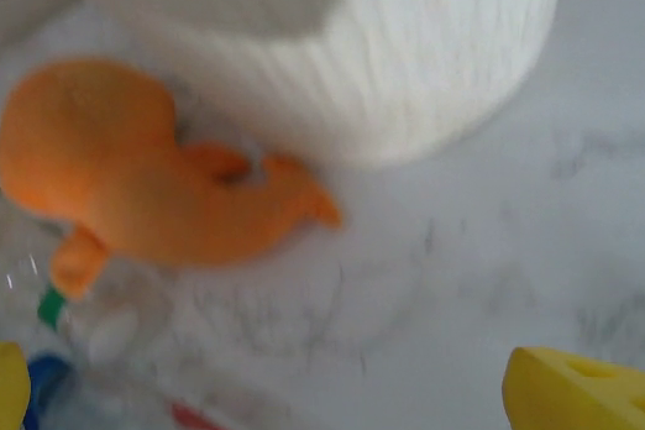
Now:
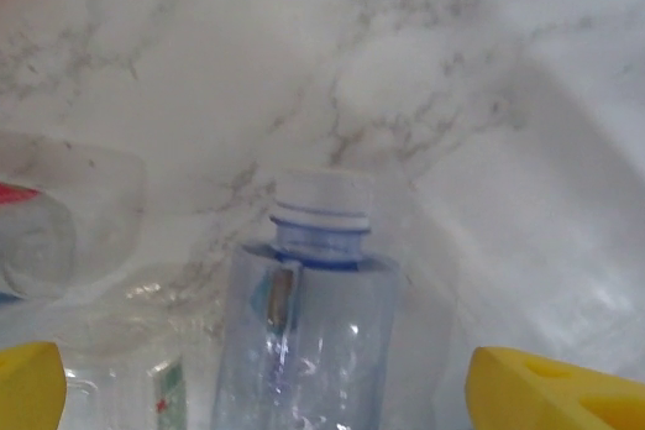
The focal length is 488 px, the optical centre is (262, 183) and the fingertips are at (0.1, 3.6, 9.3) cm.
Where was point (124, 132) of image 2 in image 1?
[343, 417]
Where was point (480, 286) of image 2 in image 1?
out of view
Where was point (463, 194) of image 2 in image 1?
out of view
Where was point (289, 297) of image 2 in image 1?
out of view
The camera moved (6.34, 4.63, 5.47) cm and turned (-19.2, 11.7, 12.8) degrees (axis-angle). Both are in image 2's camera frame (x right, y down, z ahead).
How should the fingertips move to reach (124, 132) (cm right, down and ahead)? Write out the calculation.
In image 1: (343, 417)
Lens distortion: small
Without the rotation = (343, 417) rotated by (19.2, -11.7, -12.8) degrees = (267, 226)
Disparity in x = 267 − 124 = 143 px
Pixels from centre = 267 − 262 = 5 px
Depth = (focal length × move right − pixels from centre × move ahead) / disparity = (488 × 6.34 − 5 × 5.47) / 143 = (3093.92 − 27.35) / 143 = 3066.57 / 143 = 21.4 cm
Right of the camera = (x − centre x) × depth / focal length = (124 − 262) × 21.4 / 488 = -6.1 cm
Down from the camera = (y − centre y) × depth / focal length = (132 − 183) × 21.4 / 488 = -2.2 cm
Offset = (right, down, depth) − fingertips = (-6.1, -2.2, 21.4) − (0.1, 3.6, 9.3) = (-6.2, -5.8, 12.1) cm
Between the fingers? no
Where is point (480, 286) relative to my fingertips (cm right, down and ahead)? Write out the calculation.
In image 1: out of view, so can't triangulate
Estimated depth ≈ 17.4 cm
Right of the camera = (x − centre x) × depth / focal length = (480 − 262) × 17.4 / 488 = 7.8 cm
Down from the camera = (y − centre y) × depth / focal length = (286 − 183) × 17.4 / 488 = 3.7 cm
Offset = (right, down, depth) − fingertips = (7.8, 3.7, 17.4) − (0.1, 3.6, 9.3) = (7.7, 0.1, 8.1) cm
Between the fingers? no
